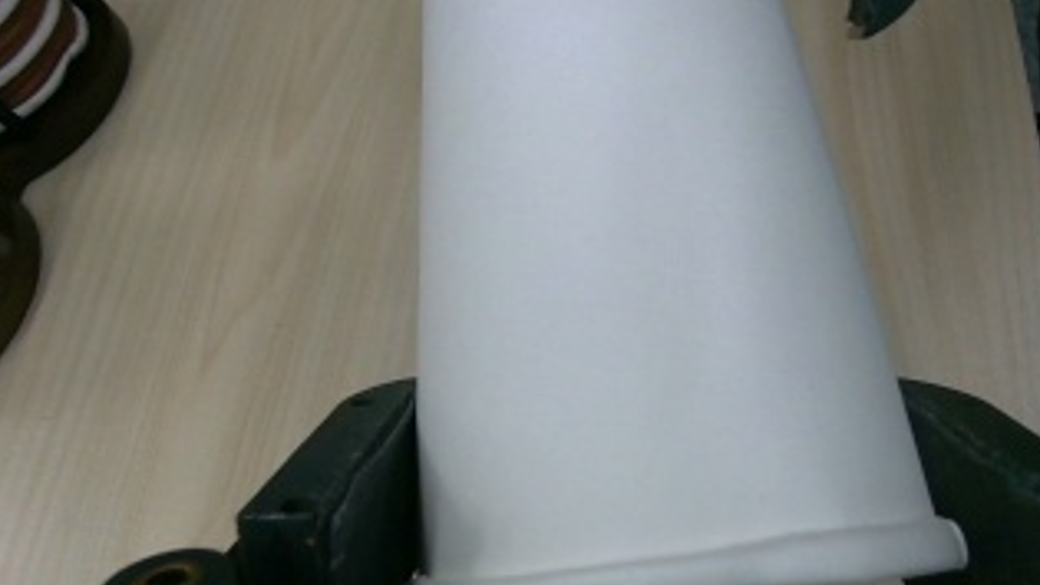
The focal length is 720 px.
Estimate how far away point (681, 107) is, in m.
0.08
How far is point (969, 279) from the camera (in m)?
0.20
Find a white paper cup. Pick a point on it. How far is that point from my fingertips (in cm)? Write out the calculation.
Where the fingertips would meet: pixel (662, 415), depth ≈ 11.2 cm
White paper cup: pixel (668, 441), depth ≈ 6.5 cm
Ahead = object depth - fingertip depth = 6.5 - 11.2 = -4.7 cm
Right of the fingertips ≈ -0.4 cm
Down from the fingertips ≈ 0.0 cm
Distance = √(ahead² + right² + down²) = √((-4.7)² + (-0.4)² + 0.0²) = 4.7 cm
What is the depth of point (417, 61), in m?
0.27
